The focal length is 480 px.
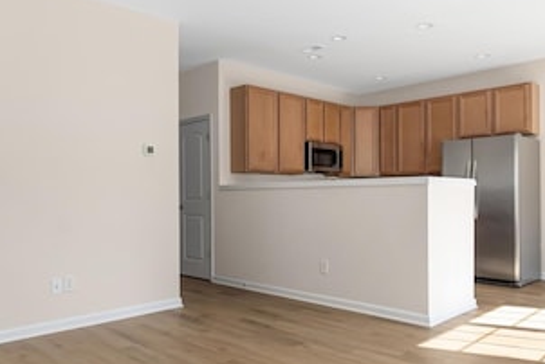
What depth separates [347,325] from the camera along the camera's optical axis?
12.5 ft

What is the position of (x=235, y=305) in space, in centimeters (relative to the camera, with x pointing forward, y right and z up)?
(452, -34, -117)

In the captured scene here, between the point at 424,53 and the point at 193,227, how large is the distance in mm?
3463

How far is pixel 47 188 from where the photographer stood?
3.69 meters

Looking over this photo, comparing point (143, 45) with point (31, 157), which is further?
point (143, 45)

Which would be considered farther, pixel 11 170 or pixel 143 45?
pixel 143 45

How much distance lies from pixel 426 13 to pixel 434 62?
1658 mm

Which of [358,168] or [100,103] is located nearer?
[100,103]

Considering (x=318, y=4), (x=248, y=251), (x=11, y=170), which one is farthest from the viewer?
(x=248, y=251)

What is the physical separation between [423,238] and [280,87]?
11.1 feet

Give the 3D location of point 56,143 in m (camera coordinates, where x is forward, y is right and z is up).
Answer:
(3.74, -1.65, 0.29)

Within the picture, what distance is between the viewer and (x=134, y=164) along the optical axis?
4.21 meters

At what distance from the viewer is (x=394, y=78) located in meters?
6.70

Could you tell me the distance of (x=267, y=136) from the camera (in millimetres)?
5878

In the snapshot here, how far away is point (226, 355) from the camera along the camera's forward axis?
3.12 meters

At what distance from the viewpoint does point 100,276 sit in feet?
13.0

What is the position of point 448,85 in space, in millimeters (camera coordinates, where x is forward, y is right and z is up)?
(6624, 2398, 1303)

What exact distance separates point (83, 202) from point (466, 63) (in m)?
4.69

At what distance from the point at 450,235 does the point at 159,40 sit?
10.0 feet

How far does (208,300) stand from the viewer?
4.77 meters

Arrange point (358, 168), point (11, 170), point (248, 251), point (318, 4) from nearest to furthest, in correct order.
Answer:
point (11, 170) → point (318, 4) → point (248, 251) → point (358, 168)

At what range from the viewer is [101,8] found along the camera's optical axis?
403cm

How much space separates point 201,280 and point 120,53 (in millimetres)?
2947
